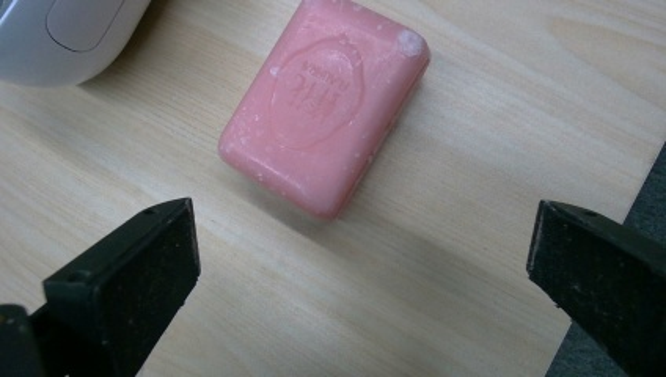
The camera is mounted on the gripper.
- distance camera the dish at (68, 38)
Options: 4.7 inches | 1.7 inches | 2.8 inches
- 4.7 inches
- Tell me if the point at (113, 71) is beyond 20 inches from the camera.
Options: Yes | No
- No
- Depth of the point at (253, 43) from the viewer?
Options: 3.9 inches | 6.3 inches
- 6.3 inches
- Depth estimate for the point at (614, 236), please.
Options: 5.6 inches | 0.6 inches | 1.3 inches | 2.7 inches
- 2.7 inches
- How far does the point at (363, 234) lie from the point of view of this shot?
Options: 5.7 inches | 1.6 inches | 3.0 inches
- 5.7 inches
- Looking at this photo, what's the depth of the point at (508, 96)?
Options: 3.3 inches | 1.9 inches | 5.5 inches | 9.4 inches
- 5.5 inches
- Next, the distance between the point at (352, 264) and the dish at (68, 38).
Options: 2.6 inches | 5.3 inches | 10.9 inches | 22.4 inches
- 5.3 inches
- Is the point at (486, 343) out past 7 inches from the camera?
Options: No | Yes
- No
